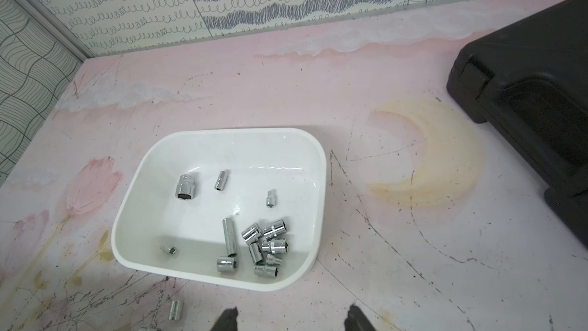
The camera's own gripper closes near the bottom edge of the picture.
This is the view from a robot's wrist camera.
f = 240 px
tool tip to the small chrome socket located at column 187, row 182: 0.293 meters
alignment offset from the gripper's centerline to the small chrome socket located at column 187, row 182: left: 0.145 meters, then down: 0.065 meters
